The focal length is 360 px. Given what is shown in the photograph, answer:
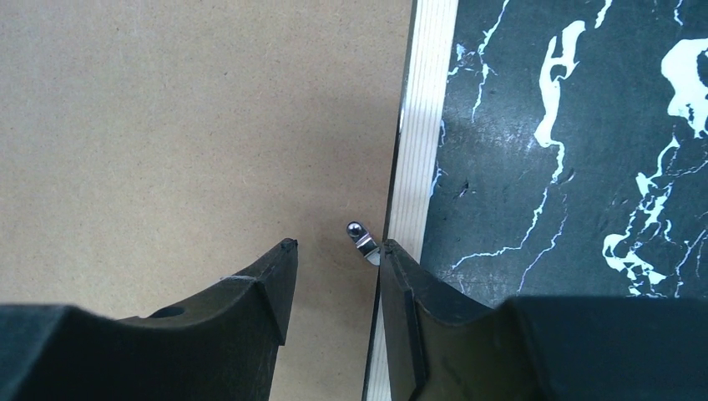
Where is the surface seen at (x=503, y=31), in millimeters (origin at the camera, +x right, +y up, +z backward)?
(63, 74, -153)

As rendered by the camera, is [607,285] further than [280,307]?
Yes

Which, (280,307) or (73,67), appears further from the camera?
(73,67)

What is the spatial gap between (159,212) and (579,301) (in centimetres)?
18.6

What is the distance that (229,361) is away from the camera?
68 mm

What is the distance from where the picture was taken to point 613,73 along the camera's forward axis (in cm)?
15.0

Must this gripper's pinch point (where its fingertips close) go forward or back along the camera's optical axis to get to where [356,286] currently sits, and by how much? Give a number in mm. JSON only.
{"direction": "forward", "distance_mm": 24}

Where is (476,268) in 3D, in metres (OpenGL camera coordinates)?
(0.058, -0.030, -0.171)

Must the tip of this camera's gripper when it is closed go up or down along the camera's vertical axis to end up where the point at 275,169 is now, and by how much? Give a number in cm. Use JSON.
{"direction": "up", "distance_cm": 3.4}

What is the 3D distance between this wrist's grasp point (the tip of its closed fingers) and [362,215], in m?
0.025

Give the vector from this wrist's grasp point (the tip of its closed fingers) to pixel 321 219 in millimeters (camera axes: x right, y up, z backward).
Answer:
(-7, 11, -20)

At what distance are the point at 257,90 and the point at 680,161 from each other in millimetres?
185

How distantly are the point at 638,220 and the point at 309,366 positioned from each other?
0.168 metres

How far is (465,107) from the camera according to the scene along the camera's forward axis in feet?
0.525

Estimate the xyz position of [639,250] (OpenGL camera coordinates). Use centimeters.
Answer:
(12.7, -2.0, -15.9)

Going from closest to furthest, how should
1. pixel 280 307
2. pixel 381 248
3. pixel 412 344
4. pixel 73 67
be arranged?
1. pixel 412 344
2. pixel 280 307
3. pixel 381 248
4. pixel 73 67

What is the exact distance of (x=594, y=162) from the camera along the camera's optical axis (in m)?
0.156

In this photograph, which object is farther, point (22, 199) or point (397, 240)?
point (22, 199)

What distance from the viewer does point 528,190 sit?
6.39 inches

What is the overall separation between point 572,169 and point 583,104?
0.091ft

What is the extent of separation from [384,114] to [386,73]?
0.017 metres

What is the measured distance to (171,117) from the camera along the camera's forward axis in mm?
169

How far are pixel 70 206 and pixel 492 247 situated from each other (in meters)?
0.212

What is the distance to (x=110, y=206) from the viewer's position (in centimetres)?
18.1

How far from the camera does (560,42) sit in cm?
15.0

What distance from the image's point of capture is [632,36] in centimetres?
14.7

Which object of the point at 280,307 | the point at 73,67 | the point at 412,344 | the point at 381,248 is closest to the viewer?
the point at 412,344
